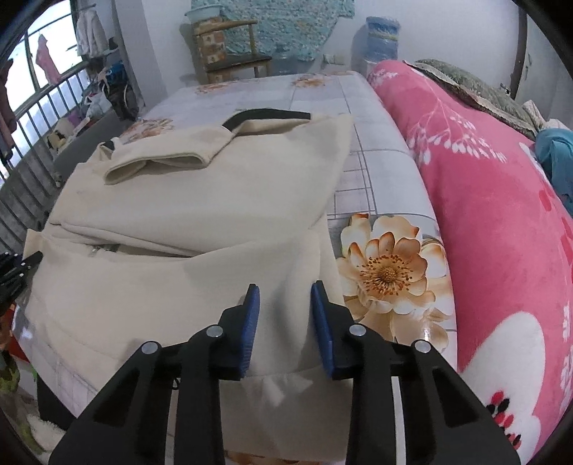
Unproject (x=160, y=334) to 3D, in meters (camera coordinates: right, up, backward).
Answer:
(-0.087, -0.069, -0.132)

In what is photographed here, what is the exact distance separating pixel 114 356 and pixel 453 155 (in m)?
0.400

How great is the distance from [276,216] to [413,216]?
115 millimetres

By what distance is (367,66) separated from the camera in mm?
1211

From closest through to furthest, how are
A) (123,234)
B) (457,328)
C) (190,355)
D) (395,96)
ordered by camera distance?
(190,355), (457,328), (123,234), (395,96)

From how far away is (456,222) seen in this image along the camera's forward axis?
0.520 ft

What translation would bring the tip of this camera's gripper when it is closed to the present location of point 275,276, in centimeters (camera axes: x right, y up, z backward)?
(-0.6, 1.2, -1.5)

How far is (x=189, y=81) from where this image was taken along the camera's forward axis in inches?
58.46

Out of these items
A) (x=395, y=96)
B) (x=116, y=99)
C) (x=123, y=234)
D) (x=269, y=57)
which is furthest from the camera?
(x=116, y=99)

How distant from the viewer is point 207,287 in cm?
14.9

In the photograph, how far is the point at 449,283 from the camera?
128 millimetres

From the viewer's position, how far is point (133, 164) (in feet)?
0.790

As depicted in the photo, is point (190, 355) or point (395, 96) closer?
point (190, 355)

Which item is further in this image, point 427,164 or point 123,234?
point 427,164

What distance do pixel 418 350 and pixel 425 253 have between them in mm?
102

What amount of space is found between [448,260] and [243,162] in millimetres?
216

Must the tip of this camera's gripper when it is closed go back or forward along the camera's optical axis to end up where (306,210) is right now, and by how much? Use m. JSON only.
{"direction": "forward", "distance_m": 0.042}

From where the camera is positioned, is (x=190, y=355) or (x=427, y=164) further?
(x=427, y=164)

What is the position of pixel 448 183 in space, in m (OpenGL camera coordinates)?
(0.177, 0.059, -0.183)

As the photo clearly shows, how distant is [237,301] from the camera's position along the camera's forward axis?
141mm

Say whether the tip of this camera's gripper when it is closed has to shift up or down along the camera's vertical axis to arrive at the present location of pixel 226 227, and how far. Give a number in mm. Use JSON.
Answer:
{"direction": "up", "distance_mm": 45}

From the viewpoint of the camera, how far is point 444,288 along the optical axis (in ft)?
0.408

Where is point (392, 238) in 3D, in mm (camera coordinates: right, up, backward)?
(83, 0, -156)

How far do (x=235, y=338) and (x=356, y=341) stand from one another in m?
0.045

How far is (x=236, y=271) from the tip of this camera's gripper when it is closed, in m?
0.042

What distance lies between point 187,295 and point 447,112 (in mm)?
450

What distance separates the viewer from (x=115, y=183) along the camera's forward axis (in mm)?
241
